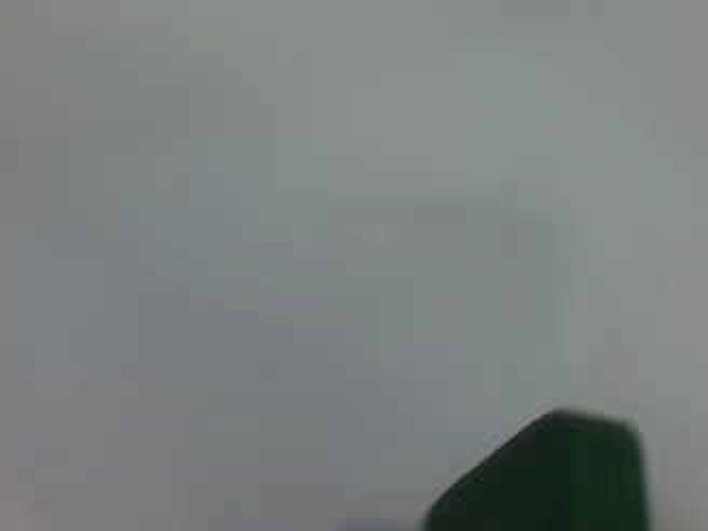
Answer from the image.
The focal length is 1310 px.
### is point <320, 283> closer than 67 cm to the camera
Yes.

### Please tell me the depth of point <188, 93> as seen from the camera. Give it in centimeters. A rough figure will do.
36 cm.

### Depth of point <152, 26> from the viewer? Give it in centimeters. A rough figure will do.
37 cm.

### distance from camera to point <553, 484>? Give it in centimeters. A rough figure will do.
23 cm.

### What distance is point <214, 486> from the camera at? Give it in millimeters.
299 mm.

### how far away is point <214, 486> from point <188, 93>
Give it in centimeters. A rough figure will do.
11 cm.

